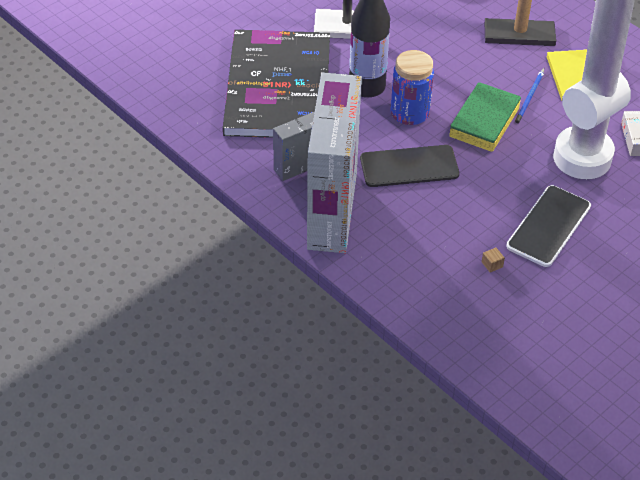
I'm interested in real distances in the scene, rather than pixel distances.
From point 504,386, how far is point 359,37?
0.605 meters

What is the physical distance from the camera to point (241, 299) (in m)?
2.762

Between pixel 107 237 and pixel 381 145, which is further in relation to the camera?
pixel 107 237

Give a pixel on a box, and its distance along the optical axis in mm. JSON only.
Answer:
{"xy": [292, 146], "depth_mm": 1948}

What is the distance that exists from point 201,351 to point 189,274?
0.205m

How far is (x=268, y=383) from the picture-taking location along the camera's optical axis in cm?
262.5

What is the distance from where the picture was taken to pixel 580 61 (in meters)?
2.164

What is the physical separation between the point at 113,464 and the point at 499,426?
1.017 metres

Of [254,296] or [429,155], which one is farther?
[254,296]

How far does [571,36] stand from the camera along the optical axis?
2.221m

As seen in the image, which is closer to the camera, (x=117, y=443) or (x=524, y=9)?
(x=524, y=9)

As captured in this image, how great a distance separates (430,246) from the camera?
191.2 cm

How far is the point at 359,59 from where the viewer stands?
2061 millimetres

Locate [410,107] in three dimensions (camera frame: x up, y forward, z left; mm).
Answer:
(205, 2039, -140)

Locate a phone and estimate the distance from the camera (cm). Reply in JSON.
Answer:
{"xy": [409, 165], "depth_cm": 200.7}

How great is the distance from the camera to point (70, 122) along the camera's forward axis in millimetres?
3101

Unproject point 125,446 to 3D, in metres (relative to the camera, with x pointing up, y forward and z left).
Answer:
(-0.395, 2.525, 0.372)

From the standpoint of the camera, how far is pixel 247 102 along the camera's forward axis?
2078mm

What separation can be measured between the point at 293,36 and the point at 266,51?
0.190 ft
